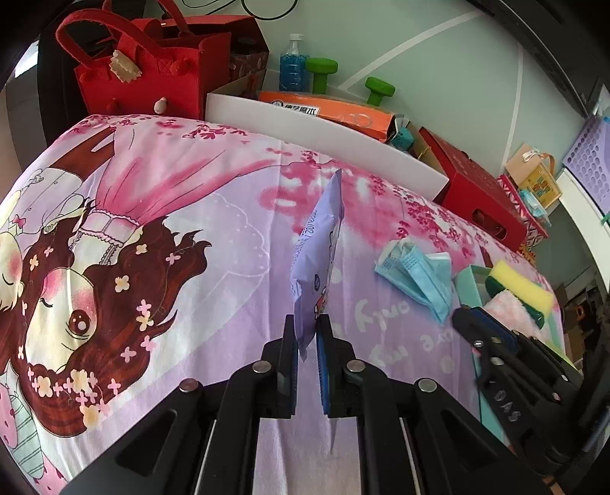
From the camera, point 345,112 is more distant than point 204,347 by 16.8 centimeters.
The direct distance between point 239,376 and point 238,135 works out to 29.3 centimeters.
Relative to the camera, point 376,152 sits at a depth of 30.7 centimeters.
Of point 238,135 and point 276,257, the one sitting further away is point 238,135.
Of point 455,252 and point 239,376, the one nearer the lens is point 239,376.
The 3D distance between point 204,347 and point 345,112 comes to 34.2 centimeters.
